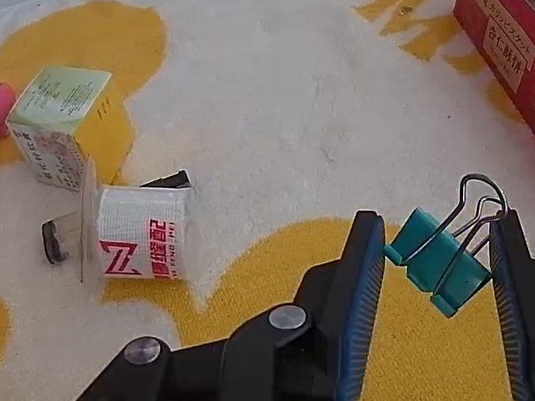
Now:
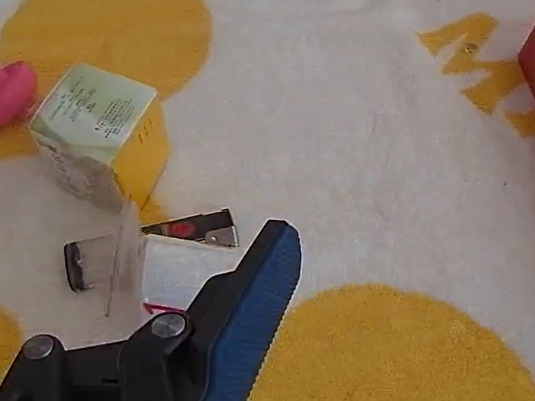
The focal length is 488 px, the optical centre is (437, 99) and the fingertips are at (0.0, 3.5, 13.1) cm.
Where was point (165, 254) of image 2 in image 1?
[119, 198]
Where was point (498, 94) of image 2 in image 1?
[436, 44]
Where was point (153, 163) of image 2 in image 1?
[118, 142]
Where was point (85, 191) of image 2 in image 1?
[59, 177]
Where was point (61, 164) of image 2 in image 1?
[35, 152]
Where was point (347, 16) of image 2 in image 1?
[288, 3]
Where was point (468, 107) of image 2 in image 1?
[406, 58]
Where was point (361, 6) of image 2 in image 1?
out of view
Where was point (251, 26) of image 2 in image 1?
[201, 25]
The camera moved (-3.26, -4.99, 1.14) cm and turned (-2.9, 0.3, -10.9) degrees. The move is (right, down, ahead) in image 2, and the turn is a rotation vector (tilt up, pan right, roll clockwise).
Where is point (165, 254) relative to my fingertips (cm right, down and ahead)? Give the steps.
Same point in image 1: (119, 198)
Lens distortion: too large to triangulate
Depth by eye: about 14.8 cm
Right of the camera: about -9.7 cm
Down from the camera: about 5.5 cm
From the fingertips = (right, down, depth) - fingertips = (-9.7, 5.5, 14.8) - (0.0, 3.5, 13.1) = (-9.7, 2.0, 1.7) cm
If I closed now, would that point be between the fingertips? no
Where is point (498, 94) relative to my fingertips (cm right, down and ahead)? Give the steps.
Same point in image 1: (436, 44)
Lens distortion: small
With the camera's turn undone = (436, 44) rotated by (2.9, -0.3, 10.9) degrees = (446, 20)
Disparity in y = 20 - 94 = -74 px
Pixels from centre = 20 - 99 = -79 px
Depth = (focal length * move down - pixels from centre * move ahead) / disparity = (488 * (-4.99) - (-79) * 1.14) / (-74) = (-2435.12 - (-90.06)) / (-74) = -2345.06 / (-74) = 31.7 cm
Right of the camera = (x - centre x) * depth / focal length = (498 - 437) * 31.7 / 488 = 4.0 cm
Down from the camera = (y - centre y) * depth / focal length = (94 - 99) * 31.7 / 488 = -0.3 cm
From the fingertips = (right, down, depth) - fingertips = (4.0, -0.3, 31.7) - (0.0, 3.5, 13.1) = (4.0, -3.8, 18.6) cm
If I closed now, would that point be between the fingertips? no
